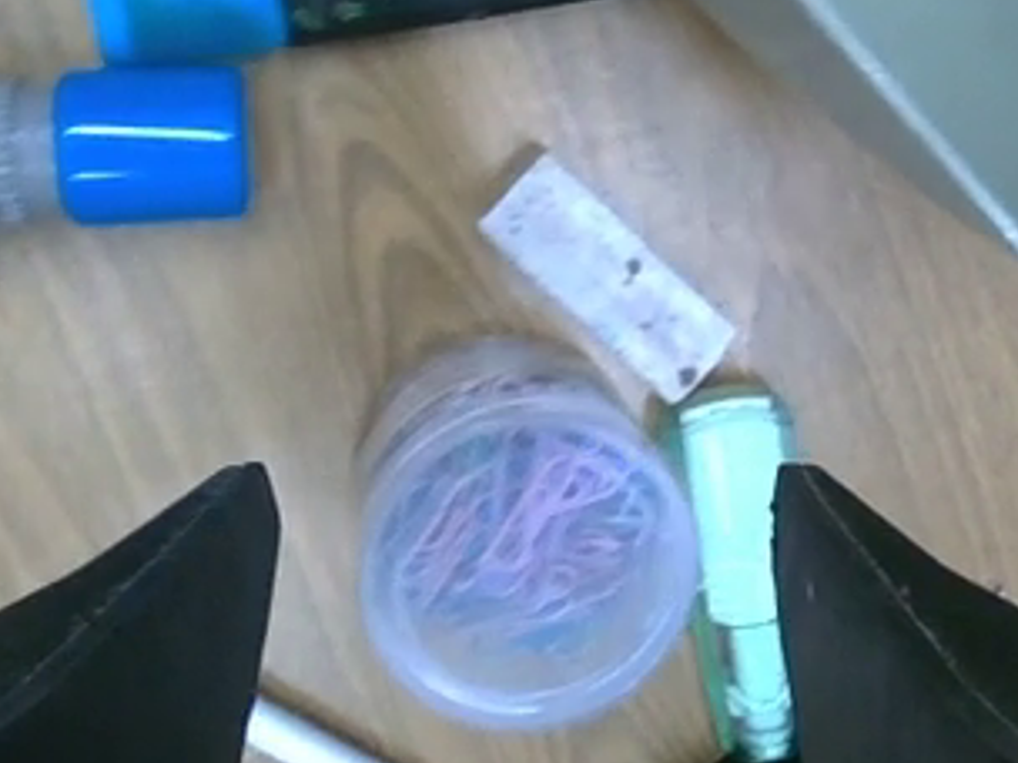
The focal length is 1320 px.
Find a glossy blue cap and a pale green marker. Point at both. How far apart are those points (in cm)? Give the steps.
Glossy blue cap: pixel (149, 138), depth ~ 22.2 cm
Pale green marker: pixel (731, 440), depth ~ 26.4 cm
Offset in the image plane ~ 11.7 cm
Depth offset = 26.4 - 22.2 = 4.2 cm
Distance = sqrt(offset in the image plane**2 + depth offset**2) = sqrt(11.7**2 + 4.2**2) = 12.4 cm
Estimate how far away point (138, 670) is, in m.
0.10
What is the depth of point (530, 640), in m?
0.22
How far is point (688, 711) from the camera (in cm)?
29.2
